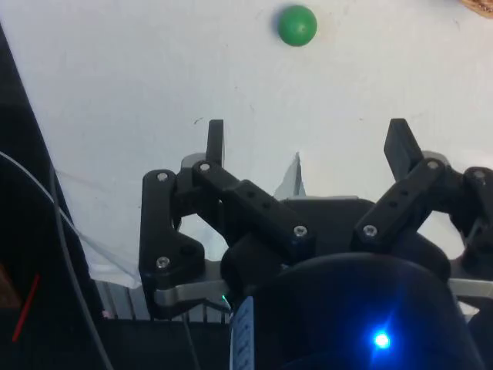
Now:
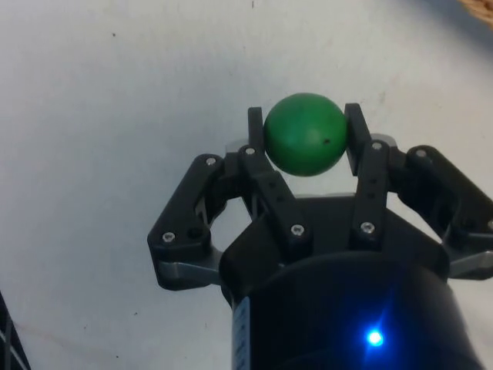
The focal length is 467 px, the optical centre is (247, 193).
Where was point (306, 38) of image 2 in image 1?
out of view
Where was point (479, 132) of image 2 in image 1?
[415, 37]
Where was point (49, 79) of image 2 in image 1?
out of view
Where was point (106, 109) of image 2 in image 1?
[134, 11]
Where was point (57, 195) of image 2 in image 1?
[94, 78]
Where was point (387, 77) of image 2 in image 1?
out of view
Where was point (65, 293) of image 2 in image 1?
[99, 156]
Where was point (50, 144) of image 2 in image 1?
[90, 38]
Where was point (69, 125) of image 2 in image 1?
[105, 23]
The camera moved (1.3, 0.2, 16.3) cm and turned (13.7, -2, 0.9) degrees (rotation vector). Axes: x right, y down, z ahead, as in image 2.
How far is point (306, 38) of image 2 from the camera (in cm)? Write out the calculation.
Match in image 1: out of view, so can't triangulate
Depth by eye ≈ 37.5 cm
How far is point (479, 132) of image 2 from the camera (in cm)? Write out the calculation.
Match in image 1: (415, 37)
Lens distortion: small
Without the rotation = (415, 37) rotated by (-13.7, 2, -0.9) degrees = (423, 150)
Parallax in x = 423 - 479 = -56 px
Pixels from centre = 423 - 247 = 176 px
Depth = (focal length * move right - pixels from centre * move ahead) / parallax = (467 * 1.3 - 176 * 16.3) / (-56) = (607.1 - 2868.8) / (-56) = -2261.7 / (-56) = 40.4 cm
